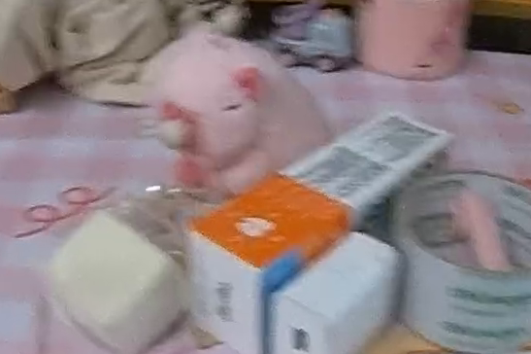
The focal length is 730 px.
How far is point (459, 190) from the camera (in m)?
0.351
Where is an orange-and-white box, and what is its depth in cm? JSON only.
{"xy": [271, 259], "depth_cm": 27.9}
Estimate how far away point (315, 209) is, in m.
0.306
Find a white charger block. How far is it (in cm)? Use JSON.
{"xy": [334, 307], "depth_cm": 27.4}
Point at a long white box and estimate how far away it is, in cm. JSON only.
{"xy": [368, 152], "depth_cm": 34.4}
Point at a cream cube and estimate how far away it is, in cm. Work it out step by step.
Pixel: (113, 283)
Edge pixels: (65, 240), (170, 330)
Size in the image = √((170 − 65)² + (330 − 240)²) = 138 px
Physical size ≈ 6.1 cm
Distance from the camera = focal length × physical size / size in the image = 730 × 6.1 / 138 = 32.3 cm
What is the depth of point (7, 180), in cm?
41.2
